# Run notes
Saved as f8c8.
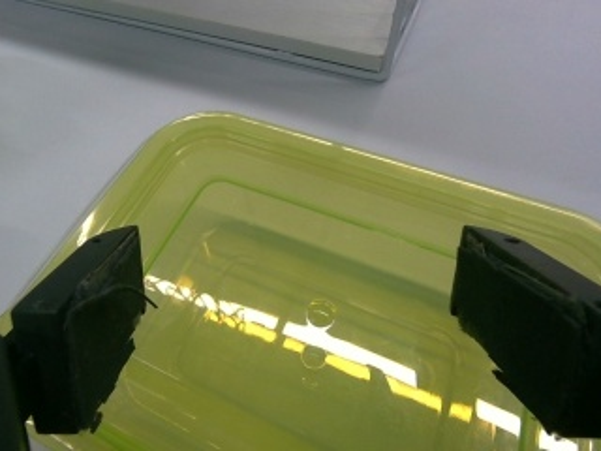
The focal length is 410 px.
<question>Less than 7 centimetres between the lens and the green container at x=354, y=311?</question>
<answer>no</answer>
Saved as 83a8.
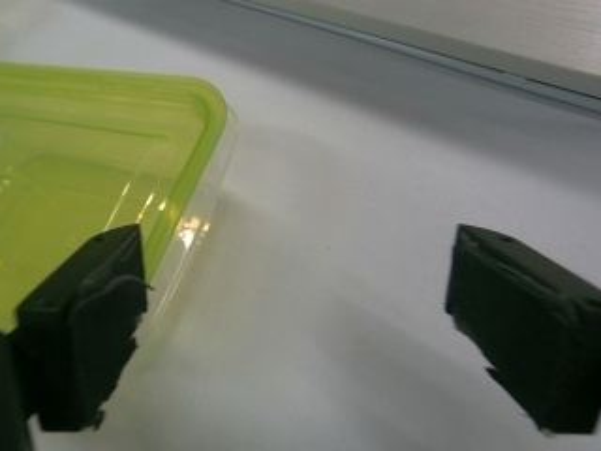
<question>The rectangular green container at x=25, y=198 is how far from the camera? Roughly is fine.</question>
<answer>19 centimetres</answer>
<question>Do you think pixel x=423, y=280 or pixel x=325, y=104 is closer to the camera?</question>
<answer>pixel x=423, y=280</answer>
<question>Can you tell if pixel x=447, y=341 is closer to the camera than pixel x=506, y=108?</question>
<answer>yes</answer>
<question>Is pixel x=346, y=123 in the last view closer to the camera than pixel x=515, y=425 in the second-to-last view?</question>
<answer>no</answer>
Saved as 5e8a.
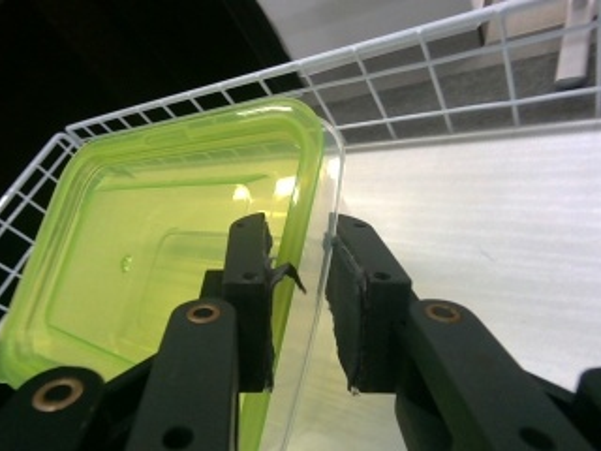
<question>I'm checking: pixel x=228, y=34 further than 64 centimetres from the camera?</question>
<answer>yes</answer>
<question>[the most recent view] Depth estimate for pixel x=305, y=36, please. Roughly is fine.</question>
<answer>172 centimetres</answer>
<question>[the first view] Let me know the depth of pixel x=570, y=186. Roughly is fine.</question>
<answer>19 centimetres</answer>
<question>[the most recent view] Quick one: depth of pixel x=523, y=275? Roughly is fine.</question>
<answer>13 centimetres</answer>
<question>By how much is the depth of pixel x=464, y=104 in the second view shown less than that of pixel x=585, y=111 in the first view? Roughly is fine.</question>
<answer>3 centimetres</answer>
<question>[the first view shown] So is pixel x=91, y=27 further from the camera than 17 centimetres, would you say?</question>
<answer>yes</answer>
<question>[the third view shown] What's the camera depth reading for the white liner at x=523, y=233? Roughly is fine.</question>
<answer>14 centimetres</answer>
